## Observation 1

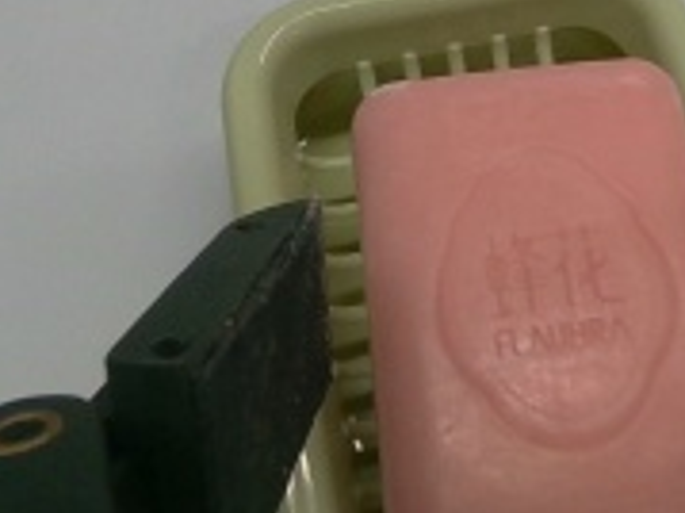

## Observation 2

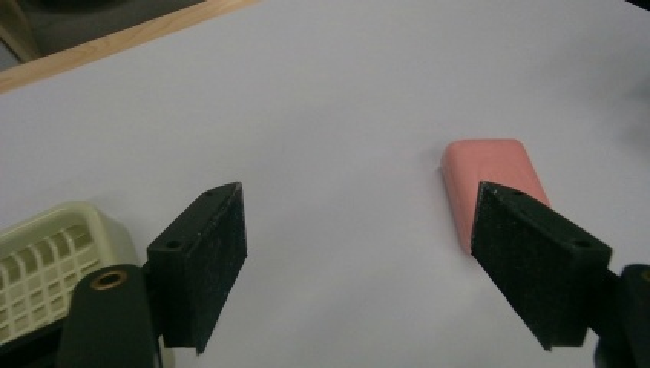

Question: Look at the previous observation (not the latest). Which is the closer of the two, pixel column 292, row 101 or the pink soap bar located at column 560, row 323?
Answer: Of pixel column 292, row 101 and the pink soap bar located at column 560, row 323, nearest the camera position is the pink soap bar located at column 560, row 323.

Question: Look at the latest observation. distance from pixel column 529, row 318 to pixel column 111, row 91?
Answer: The direct distance between pixel column 529, row 318 and pixel column 111, row 91 works out to 13.5 inches.

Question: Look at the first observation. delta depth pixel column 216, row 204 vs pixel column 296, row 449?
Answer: The depth of pixel column 216, row 204 minus the depth of pixel column 296, row 449 comes out to 3.4 inches.

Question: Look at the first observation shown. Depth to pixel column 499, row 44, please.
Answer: The camera sees pixel column 499, row 44 at a depth of 6.1 inches.

